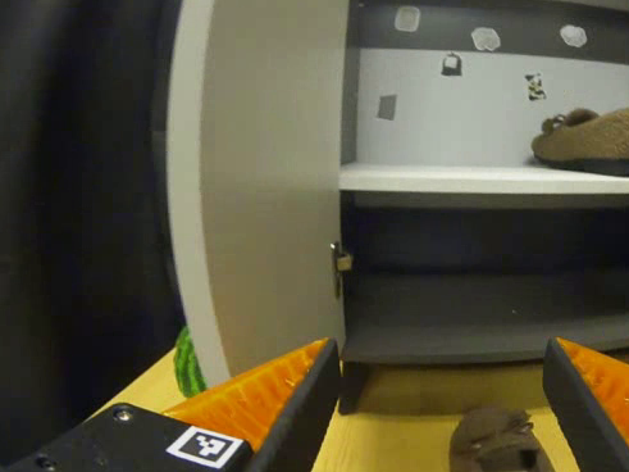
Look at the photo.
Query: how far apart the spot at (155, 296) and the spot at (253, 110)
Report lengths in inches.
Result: 26.0
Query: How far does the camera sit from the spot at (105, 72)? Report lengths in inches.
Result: 22.2
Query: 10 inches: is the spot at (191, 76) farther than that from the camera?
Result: no
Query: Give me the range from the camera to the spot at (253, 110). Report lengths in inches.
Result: 7.1
